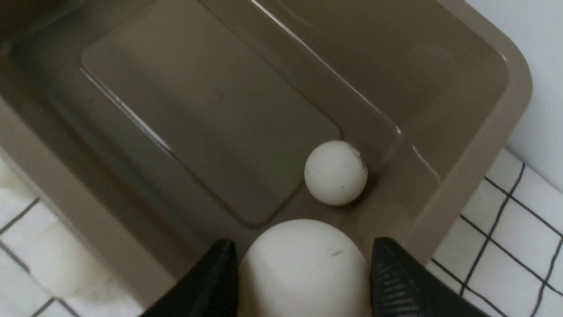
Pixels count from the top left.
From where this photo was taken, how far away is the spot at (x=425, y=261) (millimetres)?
167 mm
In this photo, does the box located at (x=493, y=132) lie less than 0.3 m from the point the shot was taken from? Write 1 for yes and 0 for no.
1
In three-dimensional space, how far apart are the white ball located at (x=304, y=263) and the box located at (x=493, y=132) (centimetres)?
14.8 cm
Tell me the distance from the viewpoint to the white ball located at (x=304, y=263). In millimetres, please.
102 mm
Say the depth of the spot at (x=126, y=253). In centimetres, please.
14.6 cm
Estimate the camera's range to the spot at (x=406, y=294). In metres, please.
0.085 m
